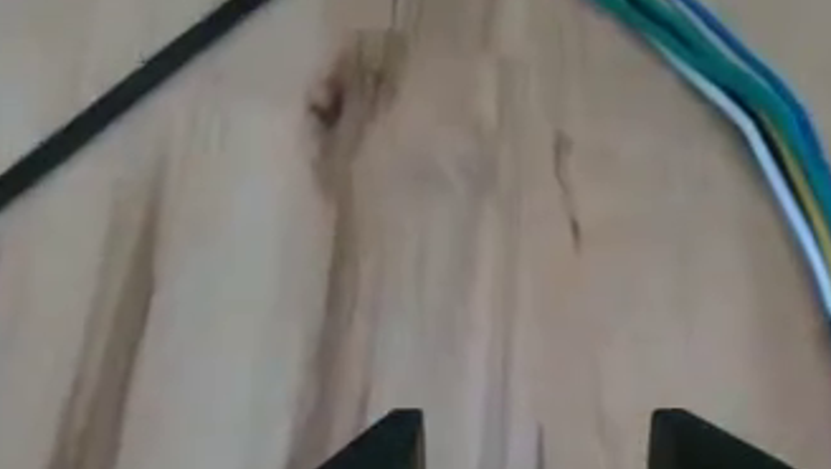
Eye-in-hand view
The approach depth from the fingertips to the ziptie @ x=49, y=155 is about 0.05 m.
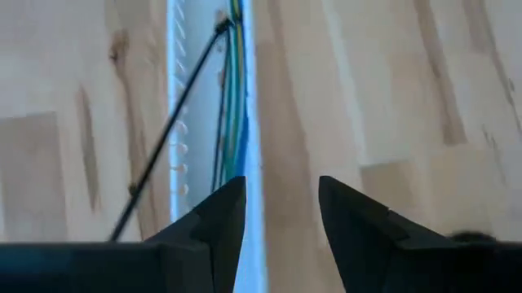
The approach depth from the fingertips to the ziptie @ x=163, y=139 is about 0.09 m.
